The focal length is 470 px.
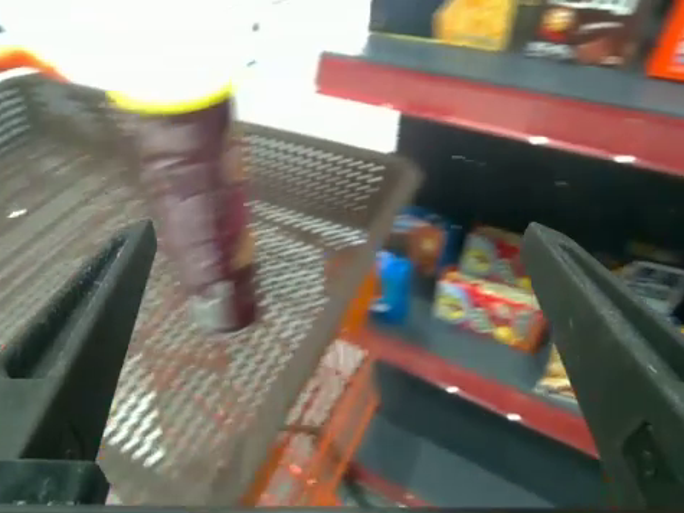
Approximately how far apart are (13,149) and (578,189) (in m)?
0.72

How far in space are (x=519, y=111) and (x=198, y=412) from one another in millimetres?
388

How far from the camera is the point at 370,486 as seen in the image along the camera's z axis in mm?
916

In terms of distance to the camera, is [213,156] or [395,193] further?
[395,193]

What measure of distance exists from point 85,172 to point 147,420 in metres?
0.32

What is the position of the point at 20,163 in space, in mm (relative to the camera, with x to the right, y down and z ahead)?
(-379, -110, 530)

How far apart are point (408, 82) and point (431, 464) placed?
739mm

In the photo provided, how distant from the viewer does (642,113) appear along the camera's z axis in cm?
42.9

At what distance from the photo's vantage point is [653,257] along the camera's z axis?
0.65 metres

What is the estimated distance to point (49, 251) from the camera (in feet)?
1.46

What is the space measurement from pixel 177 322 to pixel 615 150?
1.348 ft

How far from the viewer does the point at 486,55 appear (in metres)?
0.51

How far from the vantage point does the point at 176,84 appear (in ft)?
0.79

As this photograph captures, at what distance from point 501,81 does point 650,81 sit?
131 mm

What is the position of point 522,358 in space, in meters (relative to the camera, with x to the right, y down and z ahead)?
(0.268, 0.153, 0.738)

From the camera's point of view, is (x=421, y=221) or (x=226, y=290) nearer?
(x=226, y=290)

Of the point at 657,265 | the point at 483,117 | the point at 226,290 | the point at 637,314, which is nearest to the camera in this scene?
the point at 637,314

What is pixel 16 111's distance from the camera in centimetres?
53.7

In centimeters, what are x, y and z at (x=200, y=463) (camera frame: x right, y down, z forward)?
(-9.8, 14.3, 32.0)

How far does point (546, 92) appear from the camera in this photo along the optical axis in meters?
0.45

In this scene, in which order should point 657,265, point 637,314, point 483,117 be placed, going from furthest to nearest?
point 657,265, point 483,117, point 637,314

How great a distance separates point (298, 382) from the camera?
0.30m

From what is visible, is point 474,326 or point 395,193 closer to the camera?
point 395,193
